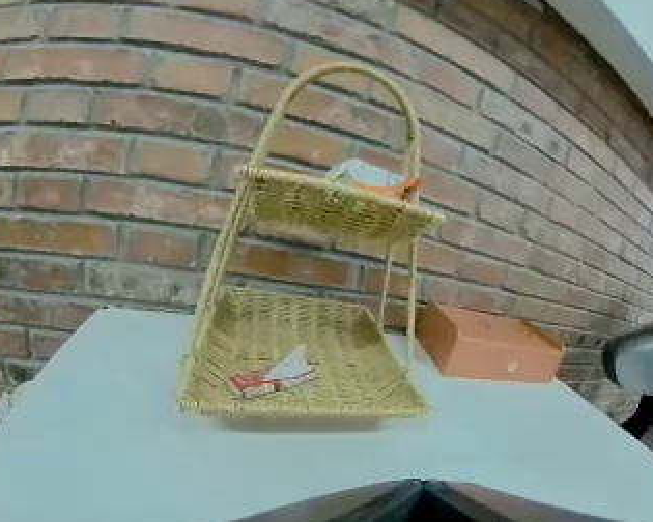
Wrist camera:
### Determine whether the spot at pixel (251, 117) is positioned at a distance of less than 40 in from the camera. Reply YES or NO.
YES.

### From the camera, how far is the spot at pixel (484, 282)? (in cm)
~57.2 cm.

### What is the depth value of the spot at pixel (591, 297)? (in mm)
~655 mm.

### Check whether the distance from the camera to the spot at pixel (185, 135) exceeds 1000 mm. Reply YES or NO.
NO.

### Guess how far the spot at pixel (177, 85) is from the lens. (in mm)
~414 mm.

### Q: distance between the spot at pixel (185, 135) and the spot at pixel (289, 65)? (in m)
~0.166 m.

